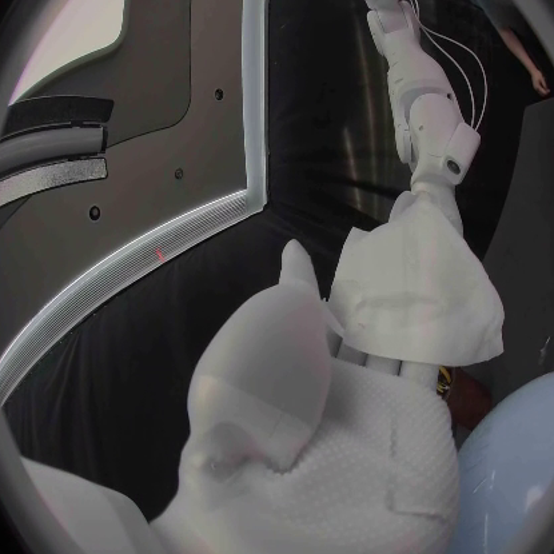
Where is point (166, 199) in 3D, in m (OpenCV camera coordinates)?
(-0.800, -0.432, 1.126)

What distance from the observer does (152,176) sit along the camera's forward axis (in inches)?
39.05

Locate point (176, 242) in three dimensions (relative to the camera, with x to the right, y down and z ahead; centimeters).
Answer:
(-79.6, -21.3, 131.5)

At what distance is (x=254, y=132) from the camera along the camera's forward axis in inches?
51.82

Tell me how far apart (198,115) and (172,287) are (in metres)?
0.961

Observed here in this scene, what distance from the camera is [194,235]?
1.396m

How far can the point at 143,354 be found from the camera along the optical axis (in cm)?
80.9

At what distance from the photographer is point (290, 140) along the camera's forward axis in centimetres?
127.4

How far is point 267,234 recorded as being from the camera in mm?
1476

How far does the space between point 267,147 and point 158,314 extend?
1.345m

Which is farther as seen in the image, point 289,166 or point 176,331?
point 289,166

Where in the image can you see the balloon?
[531,462]

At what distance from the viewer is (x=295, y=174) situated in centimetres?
137.7

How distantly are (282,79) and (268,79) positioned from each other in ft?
0.490

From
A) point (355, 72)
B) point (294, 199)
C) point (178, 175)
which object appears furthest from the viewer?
point (294, 199)

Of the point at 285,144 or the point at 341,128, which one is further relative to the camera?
the point at 285,144

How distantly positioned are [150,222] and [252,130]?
97.7 cm

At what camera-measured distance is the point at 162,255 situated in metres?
1.267

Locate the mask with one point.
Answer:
(421, 291)
